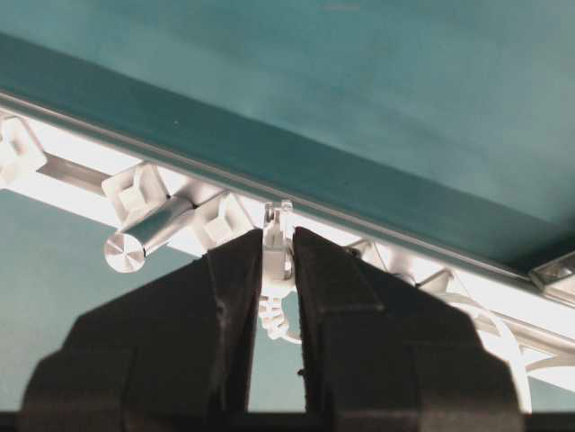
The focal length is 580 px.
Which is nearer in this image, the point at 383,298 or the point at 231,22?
the point at 383,298

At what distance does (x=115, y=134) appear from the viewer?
0.229 m

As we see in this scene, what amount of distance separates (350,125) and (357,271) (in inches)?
5.03

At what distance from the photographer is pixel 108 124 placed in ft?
0.779

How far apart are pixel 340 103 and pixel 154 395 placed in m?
0.174

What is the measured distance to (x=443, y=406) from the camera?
68 millimetres

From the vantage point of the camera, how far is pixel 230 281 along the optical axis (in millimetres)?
102

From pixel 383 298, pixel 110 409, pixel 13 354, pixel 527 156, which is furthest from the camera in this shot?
pixel 13 354

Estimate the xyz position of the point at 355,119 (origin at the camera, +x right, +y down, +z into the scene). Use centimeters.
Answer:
(2.8, -4.0, 22.5)

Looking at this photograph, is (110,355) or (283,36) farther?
(283,36)

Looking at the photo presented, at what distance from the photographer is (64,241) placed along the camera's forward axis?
252 mm

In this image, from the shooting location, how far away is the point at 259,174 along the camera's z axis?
0.770 feet

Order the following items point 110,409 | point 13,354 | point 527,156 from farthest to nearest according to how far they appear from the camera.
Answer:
point 13,354
point 527,156
point 110,409

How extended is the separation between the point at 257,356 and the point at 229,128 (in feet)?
0.321

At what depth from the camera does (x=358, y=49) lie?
220 millimetres

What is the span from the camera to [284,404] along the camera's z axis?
0.255 meters

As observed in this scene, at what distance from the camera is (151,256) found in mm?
249

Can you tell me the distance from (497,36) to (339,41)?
0.057 metres

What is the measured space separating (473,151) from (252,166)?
8.6cm

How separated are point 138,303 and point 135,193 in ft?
0.396

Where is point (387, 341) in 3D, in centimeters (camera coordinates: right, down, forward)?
(1.4, 1.6, 8.1)

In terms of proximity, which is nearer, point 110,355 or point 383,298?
point 110,355

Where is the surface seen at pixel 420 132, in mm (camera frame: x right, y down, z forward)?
(52, -35, 224)
